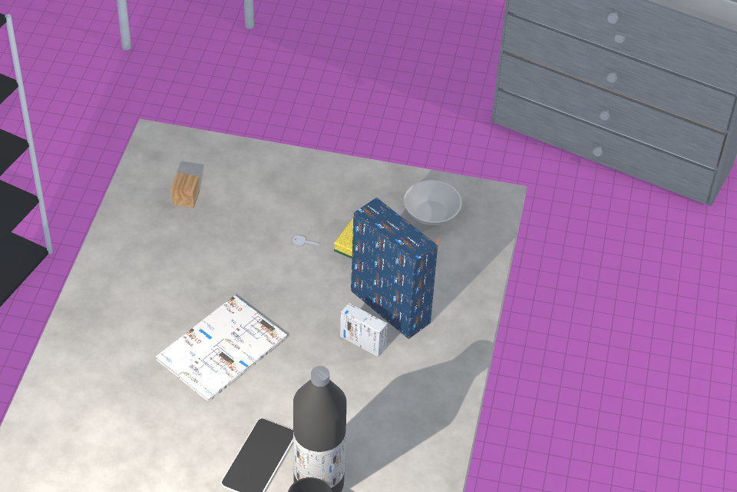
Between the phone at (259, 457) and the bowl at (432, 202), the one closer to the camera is the phone.
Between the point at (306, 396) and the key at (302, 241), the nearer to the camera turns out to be the point at (306, 396).
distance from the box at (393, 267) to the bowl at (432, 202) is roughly 0.36 m
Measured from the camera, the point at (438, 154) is 4.53 m away.
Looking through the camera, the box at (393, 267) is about 2.90 m away.
